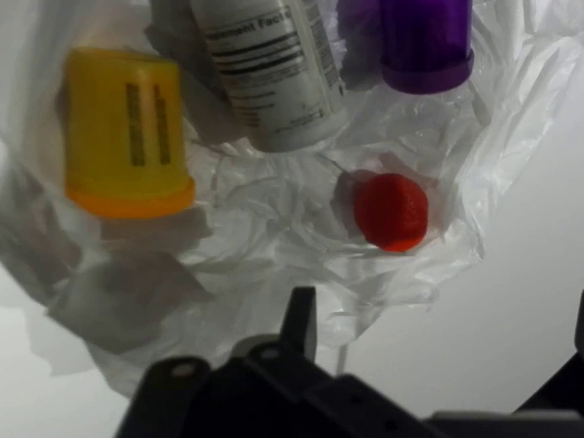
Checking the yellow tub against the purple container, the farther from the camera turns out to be the purple container.
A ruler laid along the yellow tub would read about 0.062 metres.
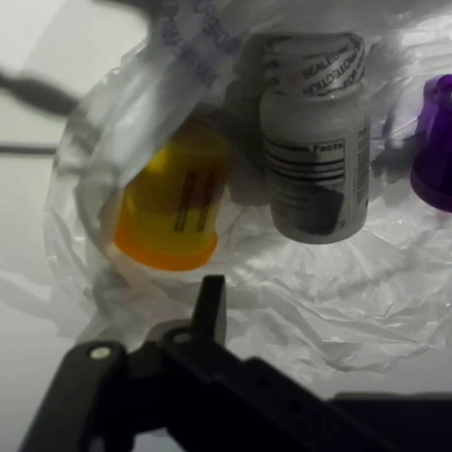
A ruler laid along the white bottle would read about 0.090 metres.
